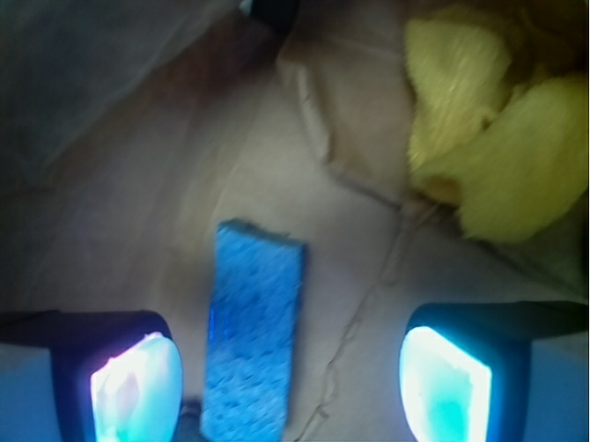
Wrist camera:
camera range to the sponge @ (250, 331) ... 89 mm
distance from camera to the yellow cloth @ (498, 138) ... 67 mm
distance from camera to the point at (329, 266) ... 108 mm
